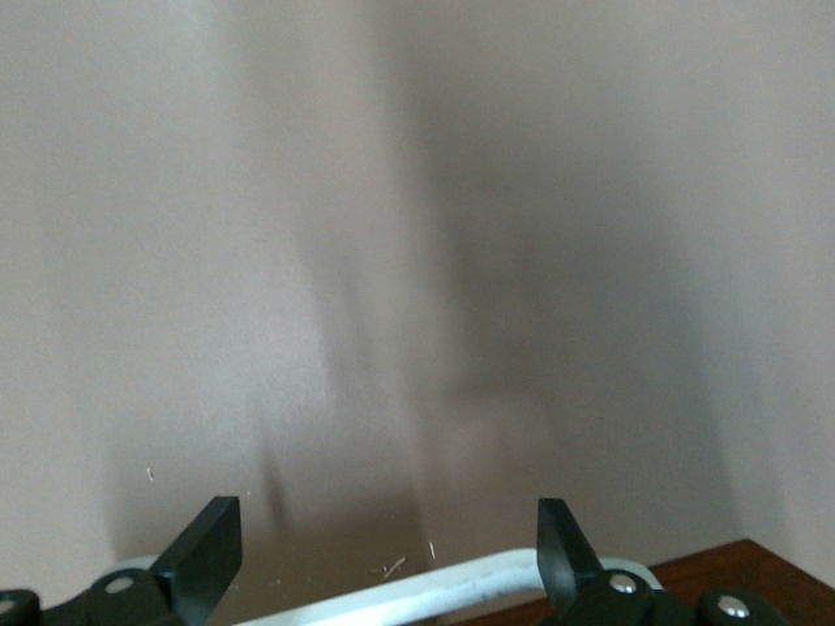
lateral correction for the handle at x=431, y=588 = Right: 0.013 metres
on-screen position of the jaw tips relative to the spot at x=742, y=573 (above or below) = Above
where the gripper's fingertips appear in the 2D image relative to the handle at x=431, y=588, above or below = Above
